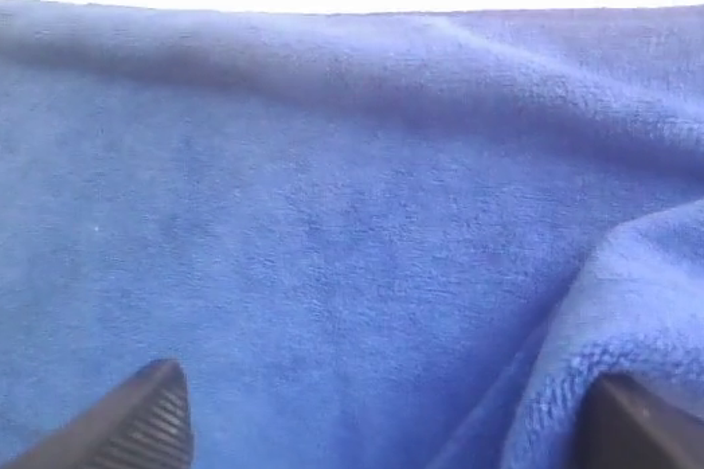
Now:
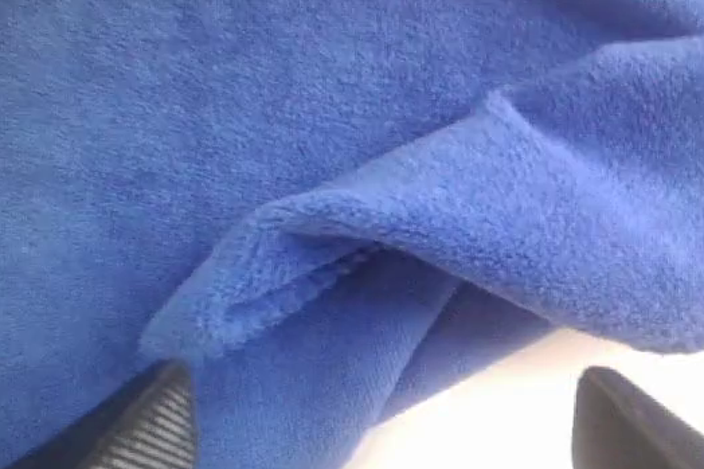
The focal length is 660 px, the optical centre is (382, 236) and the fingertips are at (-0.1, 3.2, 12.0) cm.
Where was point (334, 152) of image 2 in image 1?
[440, 318]
